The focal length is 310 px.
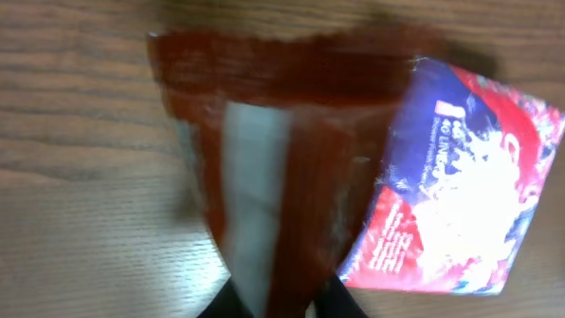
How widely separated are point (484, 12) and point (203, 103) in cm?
20.4

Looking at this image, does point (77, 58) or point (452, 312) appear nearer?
point (77, 58)

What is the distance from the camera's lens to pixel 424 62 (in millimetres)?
153

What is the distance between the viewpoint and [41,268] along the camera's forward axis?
18.2 cm

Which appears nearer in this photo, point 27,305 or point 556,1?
point 27,305

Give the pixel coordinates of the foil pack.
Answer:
(460,184)

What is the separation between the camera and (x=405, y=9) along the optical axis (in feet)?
0.65

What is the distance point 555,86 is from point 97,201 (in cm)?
34.6

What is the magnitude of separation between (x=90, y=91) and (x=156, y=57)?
0.132ft

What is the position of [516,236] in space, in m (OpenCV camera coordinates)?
(0.143, 0.048, 0.187)

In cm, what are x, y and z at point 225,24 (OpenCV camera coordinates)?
(-3.3, -7.7, 17.5)

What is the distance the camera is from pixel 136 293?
0.659 feet

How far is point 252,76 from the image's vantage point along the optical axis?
0.18 m

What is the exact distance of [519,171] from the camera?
0.558 feet

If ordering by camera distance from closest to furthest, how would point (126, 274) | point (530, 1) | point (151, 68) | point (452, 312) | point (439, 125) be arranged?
point (439, 125), point (151, 68), point (126, 274), point (530, 1), point (452, 312)

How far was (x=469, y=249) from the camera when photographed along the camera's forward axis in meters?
0.17

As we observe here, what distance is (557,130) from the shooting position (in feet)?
0.59

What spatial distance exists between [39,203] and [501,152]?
255mm
